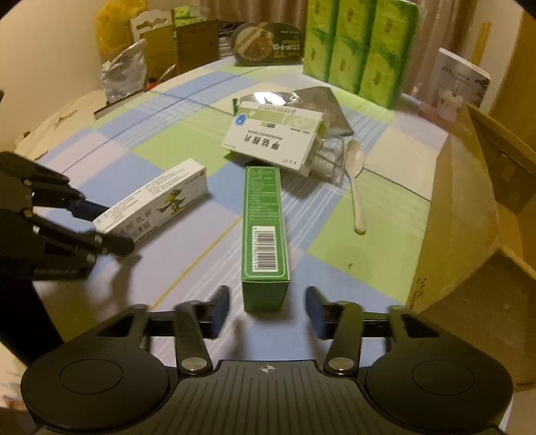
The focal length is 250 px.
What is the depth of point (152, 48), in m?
0.925
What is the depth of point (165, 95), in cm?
44.7
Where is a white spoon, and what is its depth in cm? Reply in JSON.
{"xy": [354, 162], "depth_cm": 32.5}
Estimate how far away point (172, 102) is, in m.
0.424
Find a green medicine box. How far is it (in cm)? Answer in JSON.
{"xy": [265, 259], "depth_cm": 16.2}
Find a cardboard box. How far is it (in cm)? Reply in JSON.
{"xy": [157, 201], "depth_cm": 21.9}
